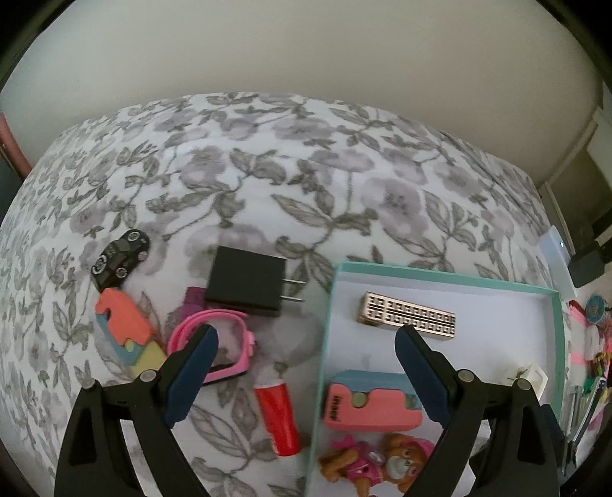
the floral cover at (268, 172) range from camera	0.222 m
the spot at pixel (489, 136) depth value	0.295 m
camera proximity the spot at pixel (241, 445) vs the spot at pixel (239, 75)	the spot at pixel (241, 445)
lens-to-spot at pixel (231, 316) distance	0.152 m
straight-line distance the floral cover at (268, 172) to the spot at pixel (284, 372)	0.183 m
